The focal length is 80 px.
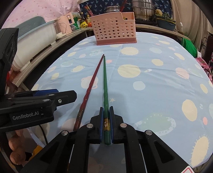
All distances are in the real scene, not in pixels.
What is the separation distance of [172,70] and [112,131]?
0.673 feet

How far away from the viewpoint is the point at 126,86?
0.508ft

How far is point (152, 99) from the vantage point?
0.413 feet

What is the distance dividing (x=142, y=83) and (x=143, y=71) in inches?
1.56

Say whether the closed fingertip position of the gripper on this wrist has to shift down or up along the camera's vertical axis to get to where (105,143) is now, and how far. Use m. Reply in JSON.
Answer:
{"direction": "down", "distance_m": 0.036}

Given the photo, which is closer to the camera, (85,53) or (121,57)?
(121,57)

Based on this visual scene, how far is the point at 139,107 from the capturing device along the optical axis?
0.403 ft

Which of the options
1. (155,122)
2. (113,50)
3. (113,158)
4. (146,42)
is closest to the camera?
(113,158)

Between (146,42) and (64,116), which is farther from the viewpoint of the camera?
(146,42)

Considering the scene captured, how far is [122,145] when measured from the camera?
9.1cm

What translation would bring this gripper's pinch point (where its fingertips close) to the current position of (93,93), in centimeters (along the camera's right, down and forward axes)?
(-2.8, -2.9, 3.1)

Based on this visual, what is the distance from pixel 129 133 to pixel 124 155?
5.2cm

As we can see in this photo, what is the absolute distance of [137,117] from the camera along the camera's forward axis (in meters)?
0.11

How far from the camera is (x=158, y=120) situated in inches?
3.97

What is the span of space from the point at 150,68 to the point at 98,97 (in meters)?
0.14

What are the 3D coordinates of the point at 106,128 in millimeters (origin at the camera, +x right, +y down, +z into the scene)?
(-1, 52, 102)

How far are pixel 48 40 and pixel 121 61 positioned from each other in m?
0.51

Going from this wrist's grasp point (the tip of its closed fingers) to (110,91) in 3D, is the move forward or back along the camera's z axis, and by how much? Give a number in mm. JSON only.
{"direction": "forward", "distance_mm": 25}

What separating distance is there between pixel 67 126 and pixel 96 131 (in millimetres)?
82

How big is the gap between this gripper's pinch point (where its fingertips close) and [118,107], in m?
0.02

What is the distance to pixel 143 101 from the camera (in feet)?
0.42

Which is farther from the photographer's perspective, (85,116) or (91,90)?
(91,90)

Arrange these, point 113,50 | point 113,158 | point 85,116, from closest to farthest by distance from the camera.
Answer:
point 113,158 < point 85,116 < point 113,50

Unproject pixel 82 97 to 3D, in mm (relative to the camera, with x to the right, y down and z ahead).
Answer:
(-49, 16, 158)

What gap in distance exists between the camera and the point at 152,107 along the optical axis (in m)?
0.12

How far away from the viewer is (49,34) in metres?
0.34

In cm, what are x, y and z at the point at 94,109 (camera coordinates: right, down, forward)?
(-2.1, 3.4, 13.5)
